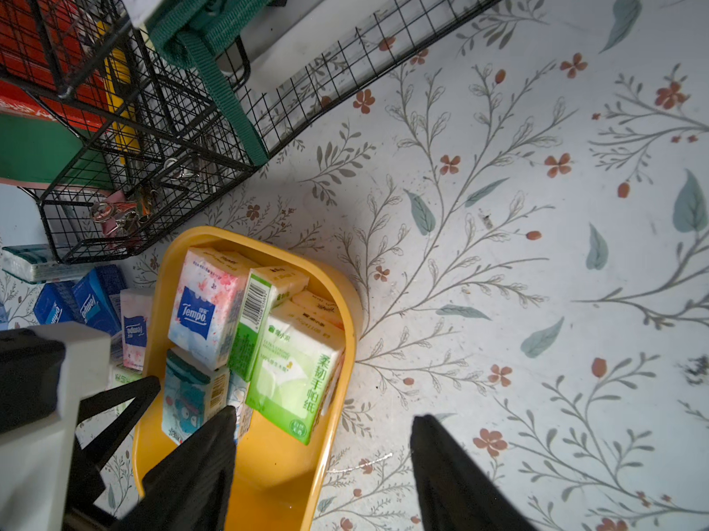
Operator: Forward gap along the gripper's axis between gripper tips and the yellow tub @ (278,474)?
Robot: Something like 4.1 in.
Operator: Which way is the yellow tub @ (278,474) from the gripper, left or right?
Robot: Left, as far as I can tell.
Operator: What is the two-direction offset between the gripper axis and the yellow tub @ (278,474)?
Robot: The gripper should go 1.8 in left and 8.2 in down.
